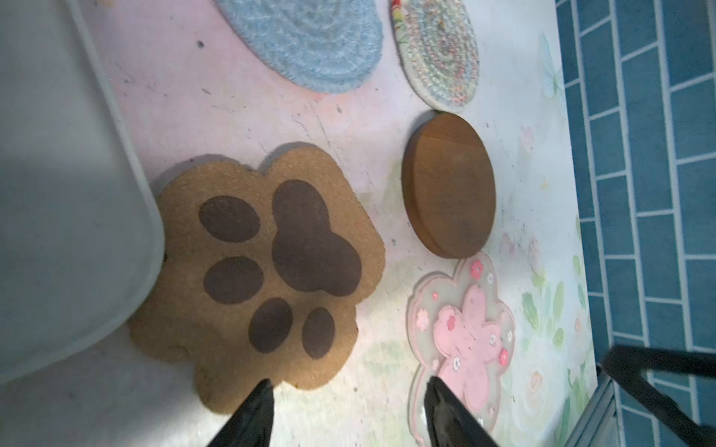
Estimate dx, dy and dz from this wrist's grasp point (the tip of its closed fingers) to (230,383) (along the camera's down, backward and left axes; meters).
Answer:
(0.008, -0.020, 0.053)

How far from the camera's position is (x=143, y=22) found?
0.105 meters

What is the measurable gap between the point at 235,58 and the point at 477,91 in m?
0.226

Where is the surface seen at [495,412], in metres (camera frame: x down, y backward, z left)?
(0.147, -0.235, -0.138)

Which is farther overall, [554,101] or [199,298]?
[554,101]

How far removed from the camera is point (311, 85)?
141 mm

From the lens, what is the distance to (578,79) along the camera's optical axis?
42.0 cm

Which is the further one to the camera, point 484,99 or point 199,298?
point 484,99

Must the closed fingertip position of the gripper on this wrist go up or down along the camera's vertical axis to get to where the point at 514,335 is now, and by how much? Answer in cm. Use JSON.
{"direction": "down", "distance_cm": 3.9}

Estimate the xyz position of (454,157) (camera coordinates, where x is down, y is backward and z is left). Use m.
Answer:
(-0.065, -0.202, -0.085)

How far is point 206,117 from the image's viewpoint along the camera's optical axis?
11.7cm

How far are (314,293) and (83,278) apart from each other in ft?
0.300

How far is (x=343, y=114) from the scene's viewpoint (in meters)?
0.159

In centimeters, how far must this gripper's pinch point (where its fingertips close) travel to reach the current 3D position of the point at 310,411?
6.1

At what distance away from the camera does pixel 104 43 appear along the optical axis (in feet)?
0.321

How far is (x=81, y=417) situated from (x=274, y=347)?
0.231 ft

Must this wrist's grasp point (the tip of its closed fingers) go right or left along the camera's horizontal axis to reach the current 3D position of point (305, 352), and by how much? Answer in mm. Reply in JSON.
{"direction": "left", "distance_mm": 22}

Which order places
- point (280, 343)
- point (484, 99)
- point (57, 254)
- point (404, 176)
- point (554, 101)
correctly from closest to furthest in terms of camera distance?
point (57, 254) → point (280, 343) → point (404, 176) → point (484, 99) → point (554, 101)

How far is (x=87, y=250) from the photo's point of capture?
9.1 centimetres

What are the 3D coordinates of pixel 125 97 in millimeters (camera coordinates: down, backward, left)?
(-55, -101, 89)

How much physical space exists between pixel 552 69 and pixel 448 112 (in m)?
0.276

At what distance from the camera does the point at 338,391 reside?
0.150m

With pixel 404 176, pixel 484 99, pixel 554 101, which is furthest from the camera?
pixel 554 101

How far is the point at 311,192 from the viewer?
0.139 meters

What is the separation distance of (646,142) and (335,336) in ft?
1.751

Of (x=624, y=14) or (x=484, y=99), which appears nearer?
(x=484, y=99)

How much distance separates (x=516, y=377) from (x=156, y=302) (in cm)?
32.2
